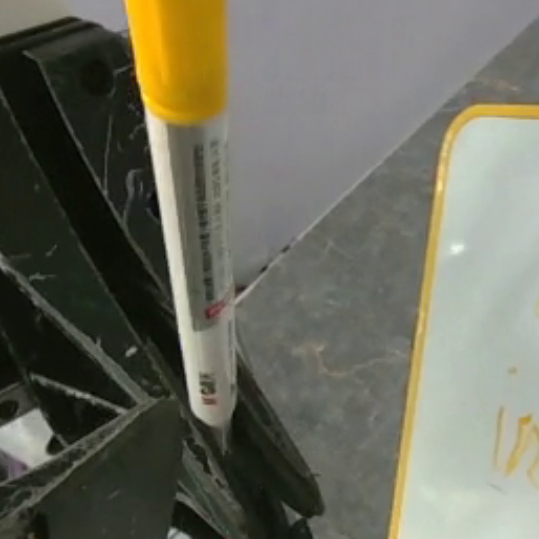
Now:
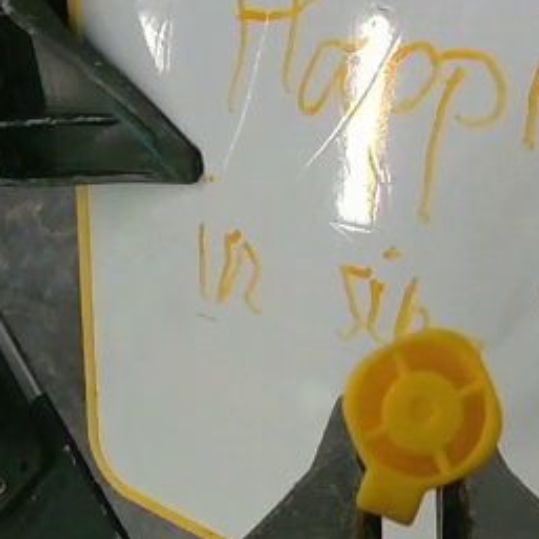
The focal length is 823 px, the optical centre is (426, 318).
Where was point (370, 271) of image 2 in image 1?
out of view
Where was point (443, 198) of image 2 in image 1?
out of view
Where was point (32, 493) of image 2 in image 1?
out of view
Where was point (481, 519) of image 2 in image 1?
on the gripper
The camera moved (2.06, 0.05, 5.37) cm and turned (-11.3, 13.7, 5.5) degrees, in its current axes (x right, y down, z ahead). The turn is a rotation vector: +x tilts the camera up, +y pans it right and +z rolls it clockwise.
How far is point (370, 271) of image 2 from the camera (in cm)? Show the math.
Same point in image 1: out of view, so can't triangulate
Depth by eye ≈ 28.1 cm
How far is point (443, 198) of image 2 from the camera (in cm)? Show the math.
Same point in image 1: out of view, so can't triangulate
Depth by eye ≈ 26.0 cm
